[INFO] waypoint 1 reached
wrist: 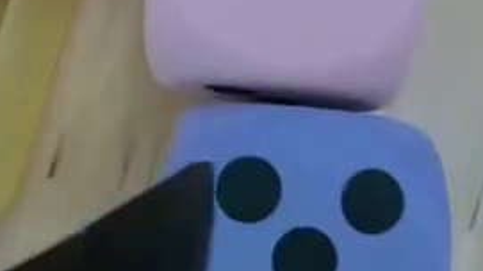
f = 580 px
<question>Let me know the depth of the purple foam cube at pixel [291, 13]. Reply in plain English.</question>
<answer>The camera is 15.5 centimeters from the purple foam cube at pixel [291, 13].</answer>
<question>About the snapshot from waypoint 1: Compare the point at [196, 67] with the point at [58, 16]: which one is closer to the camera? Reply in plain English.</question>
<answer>The point at [196, 67] is closest.</answer>
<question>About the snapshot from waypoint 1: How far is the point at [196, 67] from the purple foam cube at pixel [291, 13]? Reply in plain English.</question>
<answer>~3.1 centimeters</answer>
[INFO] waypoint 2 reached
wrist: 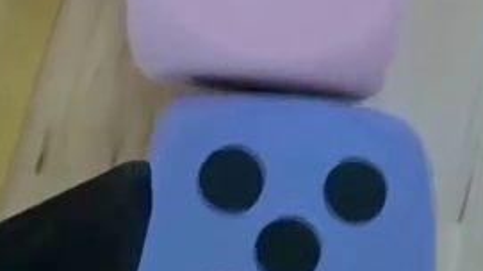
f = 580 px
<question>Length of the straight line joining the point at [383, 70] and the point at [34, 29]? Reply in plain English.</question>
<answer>About 12.4 centimeters apart.</answer>
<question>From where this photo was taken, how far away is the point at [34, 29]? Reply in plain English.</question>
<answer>Maybe 21.1 centimeters.</answer>
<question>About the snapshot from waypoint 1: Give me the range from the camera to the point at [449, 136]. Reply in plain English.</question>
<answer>Roughly 23.3 centimeters.</answer>
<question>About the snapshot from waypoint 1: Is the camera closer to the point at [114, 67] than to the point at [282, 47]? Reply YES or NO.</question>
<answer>NO.</answer>
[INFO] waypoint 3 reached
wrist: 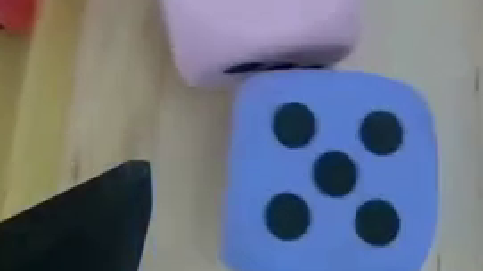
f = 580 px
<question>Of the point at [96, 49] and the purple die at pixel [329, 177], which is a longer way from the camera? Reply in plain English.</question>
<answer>The point at [96, 49] is deeper.</answer>
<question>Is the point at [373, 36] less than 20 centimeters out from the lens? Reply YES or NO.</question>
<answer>NO.</answer>
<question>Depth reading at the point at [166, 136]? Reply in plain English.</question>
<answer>Maybe 29.7 centimeters.</answer>
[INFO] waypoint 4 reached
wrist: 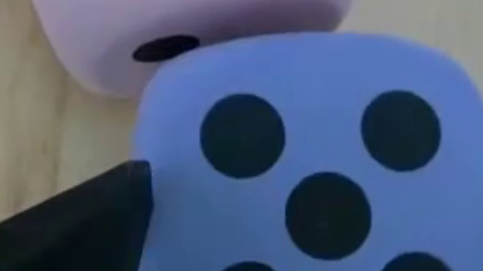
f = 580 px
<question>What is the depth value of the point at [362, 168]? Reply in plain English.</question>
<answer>11.6 centimeters, roughly.</answer>
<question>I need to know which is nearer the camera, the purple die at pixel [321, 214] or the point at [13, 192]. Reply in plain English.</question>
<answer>the purple die at pixel [321, 214]</answer>
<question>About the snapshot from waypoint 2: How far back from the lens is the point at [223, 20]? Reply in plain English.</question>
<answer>Around 15.5 centimeters.</answer>
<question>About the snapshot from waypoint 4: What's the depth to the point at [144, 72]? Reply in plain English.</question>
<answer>It's about 15.7 centimeters away.</answer>
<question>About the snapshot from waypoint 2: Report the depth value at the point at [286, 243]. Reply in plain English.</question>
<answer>Looks like 15.1 centimeters.</answer>
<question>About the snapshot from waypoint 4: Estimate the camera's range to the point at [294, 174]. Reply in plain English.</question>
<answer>11.6 centimeters.</answer>
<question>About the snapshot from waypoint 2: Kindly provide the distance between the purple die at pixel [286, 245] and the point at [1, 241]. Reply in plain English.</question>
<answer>About 8.6 centimeters, straight-line.</answer>
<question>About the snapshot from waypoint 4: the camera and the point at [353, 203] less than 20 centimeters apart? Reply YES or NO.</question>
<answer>YES.</answer>
